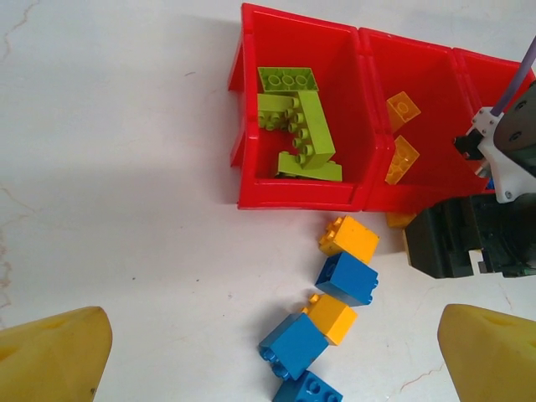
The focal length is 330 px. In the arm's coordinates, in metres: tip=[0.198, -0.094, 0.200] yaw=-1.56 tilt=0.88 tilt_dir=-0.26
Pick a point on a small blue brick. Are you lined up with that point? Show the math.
Small blue brick: at (296, 342)
Where the gripper would land if it went straight down: (201, 332)
Offset right in the image ≈ 0.068 m
Offset up in the image ≈ -0.009 m
Image right, in the arm's axes = (cos(yaw), sin(yaw)) = (cos(-1.56), sin(-1.56)) = (0.011, -1.000)
Image up, in the arm's axes = (-sin(yaw), cos(yaw)) = (1.000, 0.011)
Move = offset right × image right + offset up × image up = 0.068 × (0.011, -1.000) + (-0.009) × (1.000, 0.011) = (-0.008, -0.068) m
Goal = tip + move = (0.198, -0.094) + (-0.008, -0.068) = (0.190, -0.162) m
Distance to move = √((-0.008)² + (-0.068)²) = 0.068 m
Lined up (within 0.02 m)? 0.068 ≥ 0.02, so no
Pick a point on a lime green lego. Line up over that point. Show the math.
Lime green lego: at (330, 172)
Where the gripper would land if it went straight down: (201, 332)
Offset right in the image ≈ 0.106 m
Offset up in the image ≈ 0.139 m
Image right, in the arm's axes = (cos(yaw), sin(yaw)) = (cos(-1.56), sin(-1.56)) = (0.011, -1.000)
Image up, in the arm's axes = (-sin(yaw), cos(yaw)) = (1.000, 0.011)
Move = offset right × image right + offset up × image up = 0.106 × (0.011, -1.000) + 0.139 × (1.000, 0.011) = (0.140, -0.104) m
Goal = tip + move = (0.198, -0.094) + (0.140, -0.104) = (0.338, -0.198) m
Distance to move = √(0.140² + (-0.104)²) = 0.174 m
Already lined up (within 0.02 m)? 0.174 ≥ 0.02, so no
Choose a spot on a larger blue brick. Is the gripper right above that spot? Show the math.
Larger blue brick: at (310, 389)
Where the gripper would land if it went straight down: (201, 332)
Offset right in the image ≈ 0.073 m
Offset up in the image ≈ -0.038 m
Image right, in the arm's axes = (cos(yaw), sin(yaw)) = (cos(-1.56), sin(-1.56)) = (0.011, -1.000)
Image up, in the arm's axes = (-sin(yaw), cos(yaw)) = (1.000, 0.011)
Move = offset right × image right + offset up × image up = 0.073 × (0.011, -1.000) + (-0.038) × (1.000, 0.011) = (-0.037, -0.073) m
Goal = tip + move = (0.198, -0.094) + (-0.037, -0.073) = (0.161, -0.167) m
Distance to move = √((-0.037)² + (-0.073)²) = 0.082 m
Lined up (within 0.02 m)? 0.082 ≥ 0.02, so no
